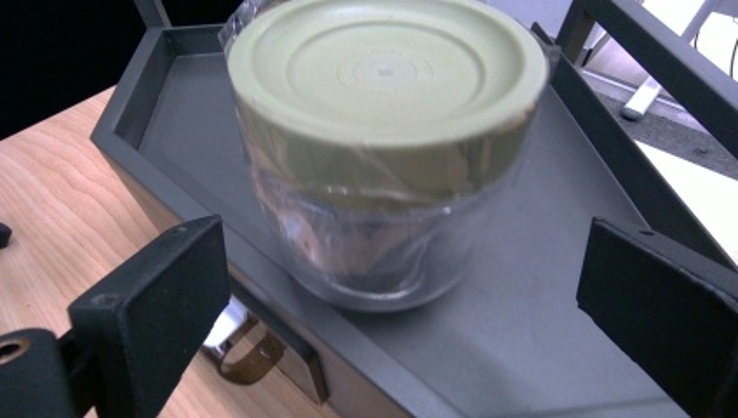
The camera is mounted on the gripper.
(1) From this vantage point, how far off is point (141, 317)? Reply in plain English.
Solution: 6.1 centimeters, roughly.
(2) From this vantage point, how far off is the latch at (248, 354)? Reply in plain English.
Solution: 25.3 centimeters, roughly.
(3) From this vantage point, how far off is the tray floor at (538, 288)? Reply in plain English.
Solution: 15.2 centimeters, roughly.
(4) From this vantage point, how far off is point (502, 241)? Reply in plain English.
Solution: 16.6 centimeters, roughly.
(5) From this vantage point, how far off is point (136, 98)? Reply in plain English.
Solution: 20.4 centimeters, roughly.
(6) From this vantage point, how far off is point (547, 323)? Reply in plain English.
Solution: 14.3 centimeters, roughly.
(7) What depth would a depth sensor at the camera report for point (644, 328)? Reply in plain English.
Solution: I'd estimate 7.4 centimeters.
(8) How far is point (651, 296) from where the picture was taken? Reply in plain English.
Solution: Maybe 7.2 centimeters.
